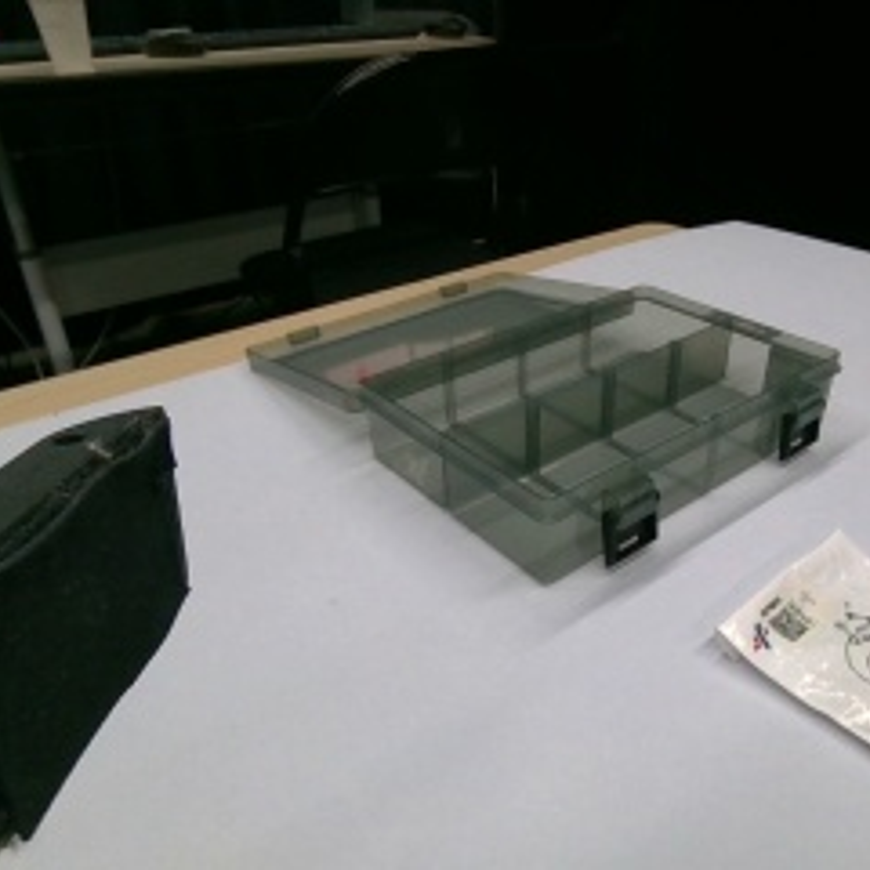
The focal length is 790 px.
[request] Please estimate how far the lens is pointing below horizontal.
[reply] approx. 30 deg
